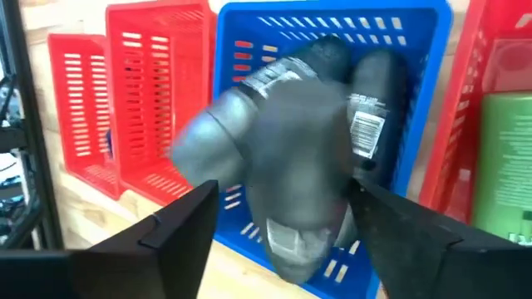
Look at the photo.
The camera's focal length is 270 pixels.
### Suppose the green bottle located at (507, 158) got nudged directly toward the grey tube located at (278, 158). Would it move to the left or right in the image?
left

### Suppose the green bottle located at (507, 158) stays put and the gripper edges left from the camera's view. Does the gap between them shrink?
no

